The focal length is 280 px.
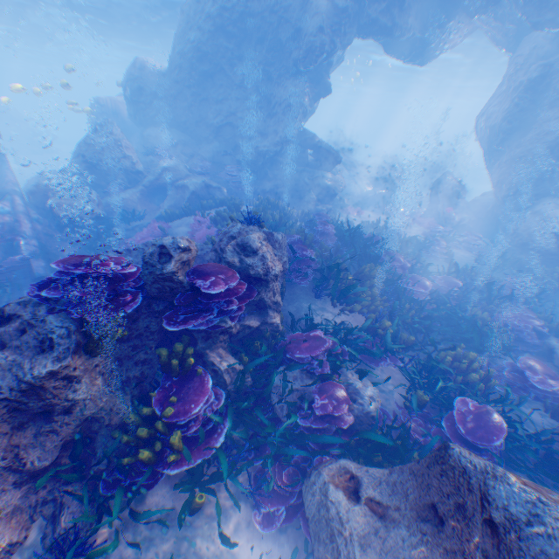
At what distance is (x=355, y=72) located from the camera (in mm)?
36969

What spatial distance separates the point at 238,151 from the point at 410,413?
53.5 ft

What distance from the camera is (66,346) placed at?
3.66 meters

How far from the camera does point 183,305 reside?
197 inches

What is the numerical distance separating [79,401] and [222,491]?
2602mm

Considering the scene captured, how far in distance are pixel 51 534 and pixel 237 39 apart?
64.3ft

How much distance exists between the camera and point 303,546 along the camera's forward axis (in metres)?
4.35

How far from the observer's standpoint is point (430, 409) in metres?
6.48

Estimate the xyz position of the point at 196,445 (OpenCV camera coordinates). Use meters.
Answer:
(-1.37, 2.71, 4.58)

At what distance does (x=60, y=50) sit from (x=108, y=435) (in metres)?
55.8

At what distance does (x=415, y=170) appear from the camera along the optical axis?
3441cm

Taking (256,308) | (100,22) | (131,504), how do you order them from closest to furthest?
(131,504), (256,308), (100,22)

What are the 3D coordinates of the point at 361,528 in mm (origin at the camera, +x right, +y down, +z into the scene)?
(1060, 3238, 3629)

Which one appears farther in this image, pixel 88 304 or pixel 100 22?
pixel 100 22

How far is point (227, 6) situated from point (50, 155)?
36.1m

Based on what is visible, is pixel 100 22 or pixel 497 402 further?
pixel 100 22

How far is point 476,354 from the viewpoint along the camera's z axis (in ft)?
24.2

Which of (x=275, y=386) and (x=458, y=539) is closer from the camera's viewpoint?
(x=458, y=539)

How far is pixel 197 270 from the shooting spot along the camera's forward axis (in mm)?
4930

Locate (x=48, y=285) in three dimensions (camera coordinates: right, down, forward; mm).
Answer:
(-3419, 84, 4137)

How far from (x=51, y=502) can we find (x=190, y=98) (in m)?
19.3

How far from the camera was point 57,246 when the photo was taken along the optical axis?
38.6 ft

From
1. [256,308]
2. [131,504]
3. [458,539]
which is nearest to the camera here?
[458,539]
